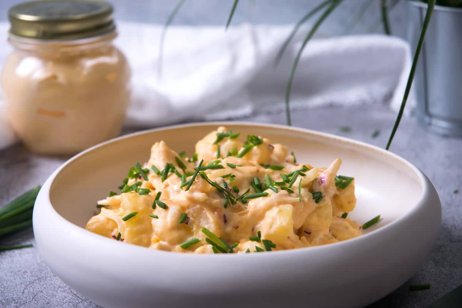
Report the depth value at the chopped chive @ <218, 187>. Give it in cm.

Looks like 42 cm.

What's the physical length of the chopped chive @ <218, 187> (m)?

I'd put the chopped chive @ <218, 187> at 0.02 m.

